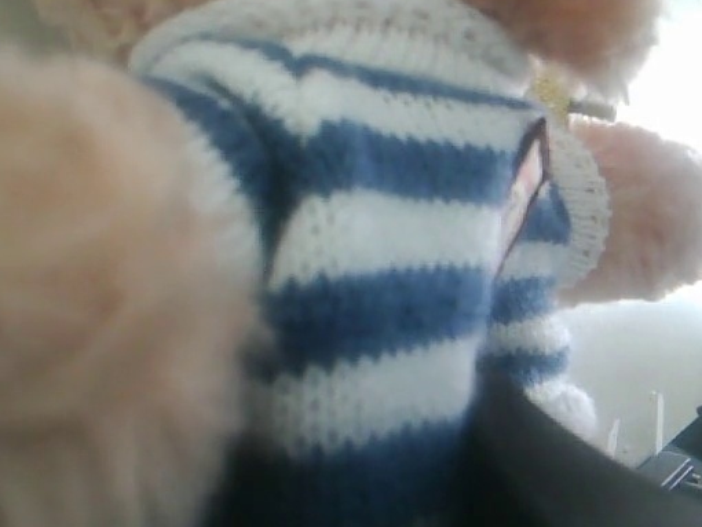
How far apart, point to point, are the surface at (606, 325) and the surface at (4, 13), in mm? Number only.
460

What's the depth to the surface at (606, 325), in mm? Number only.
516

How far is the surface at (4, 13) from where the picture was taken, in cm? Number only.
16.5

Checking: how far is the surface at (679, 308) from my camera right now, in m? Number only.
0.665

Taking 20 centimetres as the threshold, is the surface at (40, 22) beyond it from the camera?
No.

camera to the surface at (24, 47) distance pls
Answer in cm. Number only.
16.9

